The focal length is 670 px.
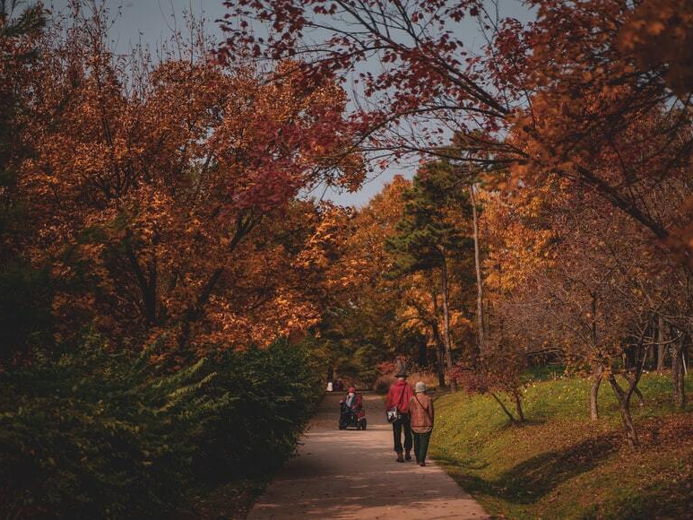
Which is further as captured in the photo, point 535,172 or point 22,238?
point 22,238

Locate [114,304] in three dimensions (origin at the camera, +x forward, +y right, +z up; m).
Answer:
(12.77, -4.38, -0.84)

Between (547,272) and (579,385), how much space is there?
5.11m

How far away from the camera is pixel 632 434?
11244 millimetres

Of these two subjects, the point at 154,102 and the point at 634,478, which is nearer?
the point at 634,478

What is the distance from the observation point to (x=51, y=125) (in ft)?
21.5

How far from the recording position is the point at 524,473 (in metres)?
12.6

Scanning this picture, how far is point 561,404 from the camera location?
1868 cm

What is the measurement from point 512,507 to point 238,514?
4.03m

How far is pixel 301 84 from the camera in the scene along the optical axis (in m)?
6.94

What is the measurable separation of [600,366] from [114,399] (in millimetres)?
10085

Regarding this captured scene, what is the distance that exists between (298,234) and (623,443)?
7.52 metres

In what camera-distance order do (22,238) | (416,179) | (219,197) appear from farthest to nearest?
(416,179) → (219,197) → (22,238)

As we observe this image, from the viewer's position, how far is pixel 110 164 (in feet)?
39.6

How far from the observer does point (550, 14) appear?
5493mm

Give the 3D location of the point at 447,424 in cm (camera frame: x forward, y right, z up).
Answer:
(2250, 342, -555)

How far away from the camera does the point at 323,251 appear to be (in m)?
13.3

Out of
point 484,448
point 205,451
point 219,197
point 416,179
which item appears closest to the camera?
point 205,451

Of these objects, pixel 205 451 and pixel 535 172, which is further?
pixel 205 451

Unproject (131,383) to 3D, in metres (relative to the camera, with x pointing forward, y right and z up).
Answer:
(6.56, -2.09, -1.20)

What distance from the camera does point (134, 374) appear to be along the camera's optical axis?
6.64 metres

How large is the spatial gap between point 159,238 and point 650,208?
8195 millimetres

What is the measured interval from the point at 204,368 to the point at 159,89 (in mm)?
5856
